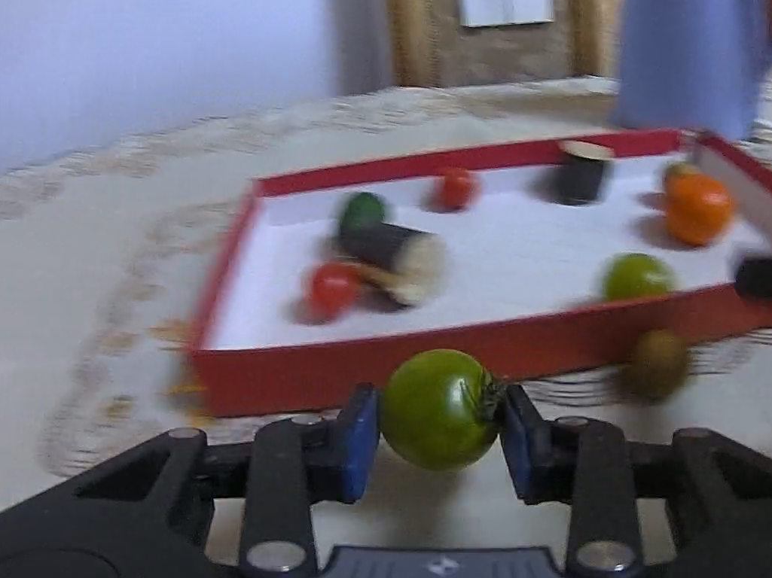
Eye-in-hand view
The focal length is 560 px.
width check, the small red tomato seen at column 334, row 284 vs 0.5 inches: is it wider
(yes/no) Answer: yes
I want to know how far the red tray is from the camera. Answer: The red tray sits about 12 inches away.
the depth at the blue kettle? Answer: Roughly 17 inches.
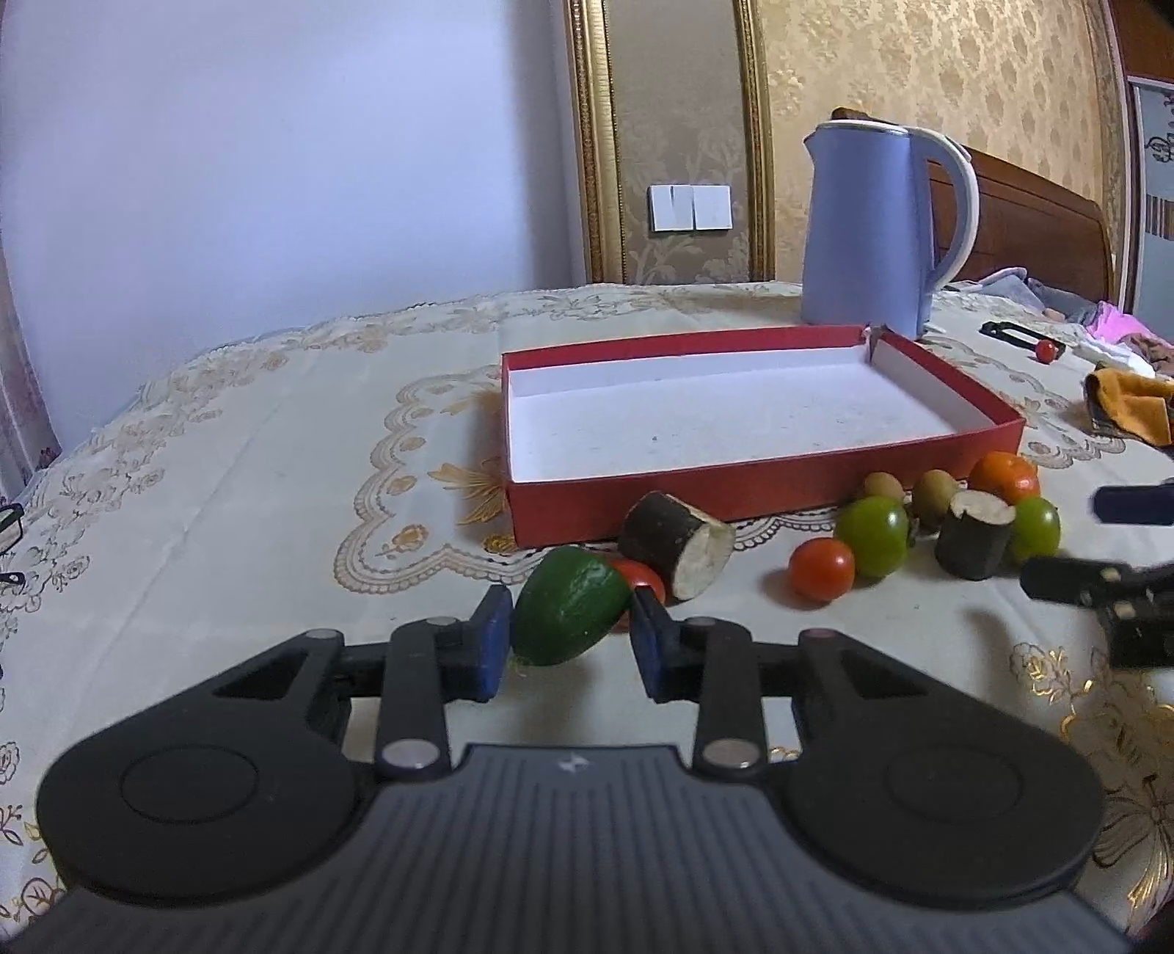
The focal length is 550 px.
I want to know how far the blue kettle is from the camera. Answer: The blue kettle sits about 19 inches away.
the depth at the red box? Answer: Roughly 14 inches.
